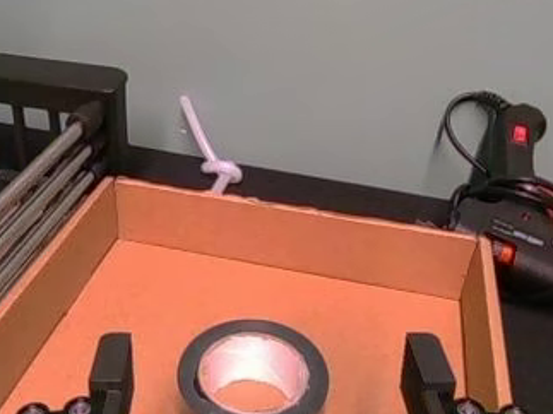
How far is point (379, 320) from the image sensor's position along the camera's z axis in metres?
0.348

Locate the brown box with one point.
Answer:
(293, 236)

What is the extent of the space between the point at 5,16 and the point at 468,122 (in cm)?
32.5

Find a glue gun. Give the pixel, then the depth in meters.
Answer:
(541,230), 0.360 meters

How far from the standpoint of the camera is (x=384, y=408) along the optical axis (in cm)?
30.1

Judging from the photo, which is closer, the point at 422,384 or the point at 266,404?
the point at 422,384

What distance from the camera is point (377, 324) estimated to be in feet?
1.133

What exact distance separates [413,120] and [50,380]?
0.264 metres

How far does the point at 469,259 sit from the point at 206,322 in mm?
138

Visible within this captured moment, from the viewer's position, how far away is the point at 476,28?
0.392 m

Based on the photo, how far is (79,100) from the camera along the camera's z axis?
0.357 metres

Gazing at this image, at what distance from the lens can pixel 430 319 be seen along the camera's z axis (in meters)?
0.351

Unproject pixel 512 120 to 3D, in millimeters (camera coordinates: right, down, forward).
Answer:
(140, -52, 404)

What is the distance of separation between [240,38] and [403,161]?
0.134 metres

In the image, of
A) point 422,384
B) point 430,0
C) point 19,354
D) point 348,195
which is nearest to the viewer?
point 422,384

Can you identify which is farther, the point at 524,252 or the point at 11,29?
the point at 11,29

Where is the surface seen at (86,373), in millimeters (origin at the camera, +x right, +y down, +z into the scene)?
(-85, 74, 305)

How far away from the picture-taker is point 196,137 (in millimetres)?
465

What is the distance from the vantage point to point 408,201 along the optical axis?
44.9 centimetres
